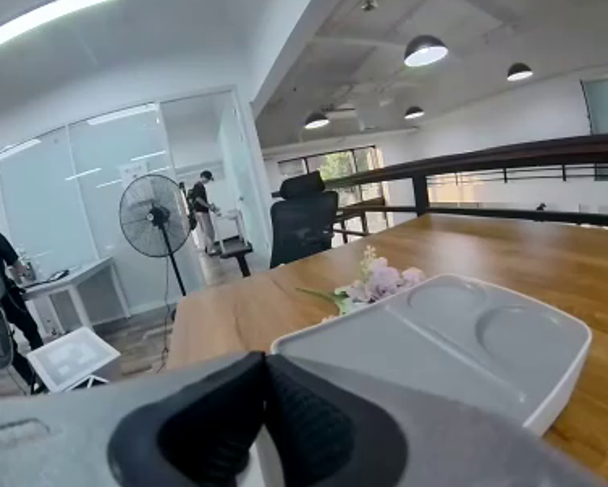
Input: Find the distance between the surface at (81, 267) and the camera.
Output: 73.8 in.
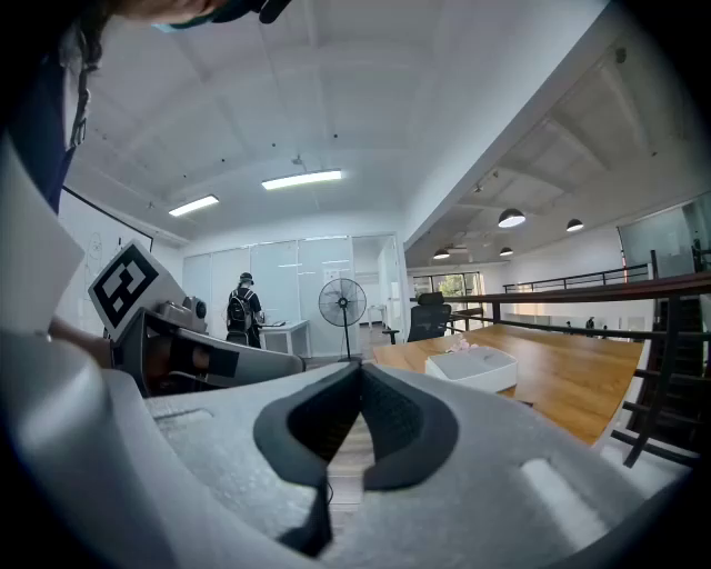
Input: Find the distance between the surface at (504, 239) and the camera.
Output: 207.2 in.
